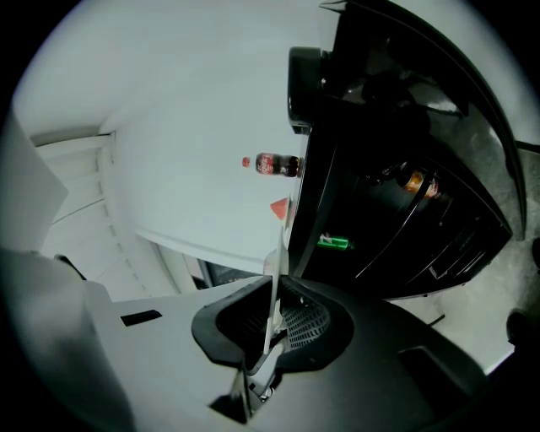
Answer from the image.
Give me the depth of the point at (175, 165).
56.9 cm
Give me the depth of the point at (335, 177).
9.8 cm
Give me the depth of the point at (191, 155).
53.6 cm
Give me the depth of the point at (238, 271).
121.8 cm
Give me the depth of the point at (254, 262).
72.0 cm
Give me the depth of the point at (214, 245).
73.3 cm
